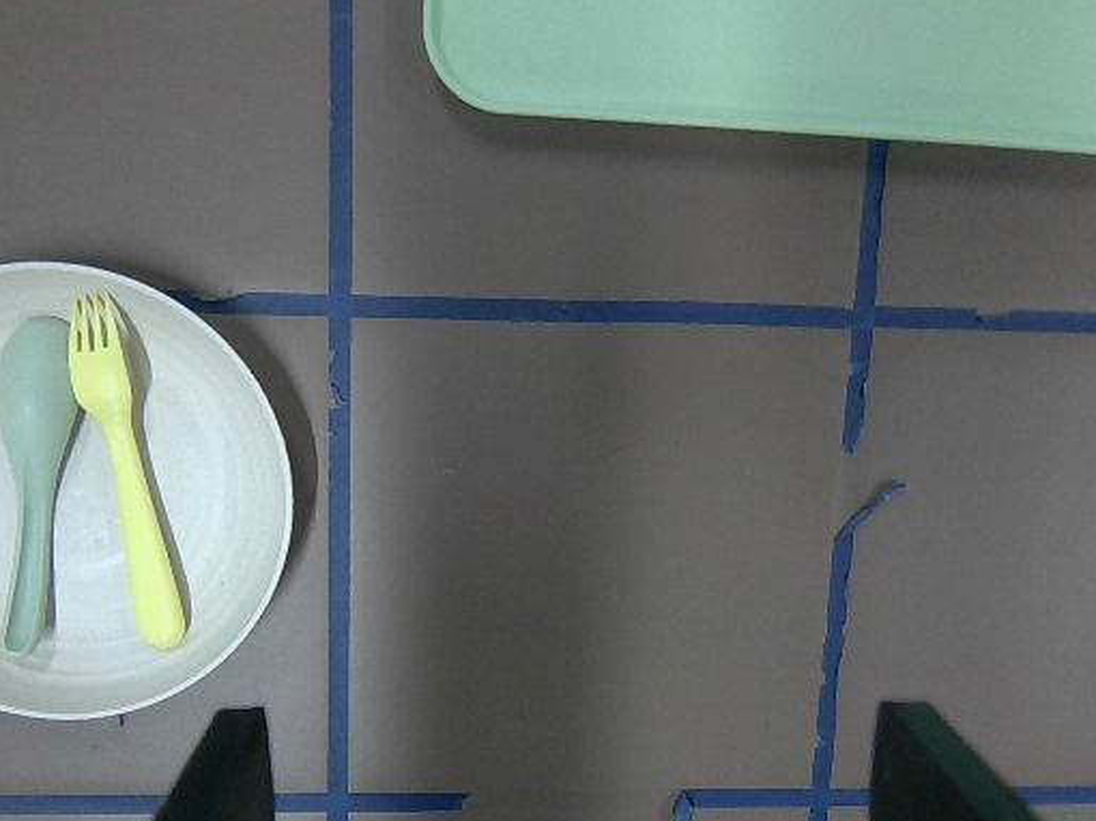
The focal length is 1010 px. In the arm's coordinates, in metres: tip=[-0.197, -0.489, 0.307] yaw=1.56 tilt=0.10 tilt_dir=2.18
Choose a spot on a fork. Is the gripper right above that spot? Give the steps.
Fork: pixel (99, 375)
Going straight down, the gripper lands at: (480, 476)
Offset right in the image: about -0.162 m
Offset up in the image: about 0.051 m
Image right, in the arm's axes = (cos(yaw), sin(yaw)) = (cos(1.56), sin(1.56)) = (0.011, 1.000)
Image up, in the arm's axes = (-sin(yaw), cos(yaw)) = (-1.000, 0.011)
Move = offset right * image right + offset up * image up = -0.162 * (0.011, 1.000) + 0.051 * (-1.000, 0.011) = (-0.053, -0.161) m
Goal = tip + move = (-0.197, -0.489) + (-0.053, -0.161) = (-0.250, -0.650) m
Distance to move = sqrt((-0.053)^2 + (-0.161)^2) = 0.169 m
Lined up (within 0.02 m)? 0.169 >= 0.02, so no
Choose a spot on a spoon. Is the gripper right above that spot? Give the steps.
Spoon: pixel (37, 407)
Going straight down, the gripper lands at: (480, 476)
Offset right in the image: about -0.189 m
Offset up in the image: about 0.038 m
Image right, in the arm's axes = (cos(yaw), sin(yaw)) = (cos(1.56), sin(1.56)) = (0.011, 1.000)
Image up, in the arm's axes = (-sin(yaw), cos(yaw)) = (-1.000, 0.011)
Move = offset right * image right + offset up * image up = -0.189 * (0.011, 1.000) + 0.038 * (-1.000, 0.011) = (-0.040, -0.189) m
Goal = tip + move = (-0.197, -0.489) + (-0.040, -0.189) = (-0.237, -0.678) m
Distance to move = sqrt((-0.040)^2 + (-0.189)^2) = 0.193 m
Lined up (within 0.02 m)? 0.193 >= 0.02, so no
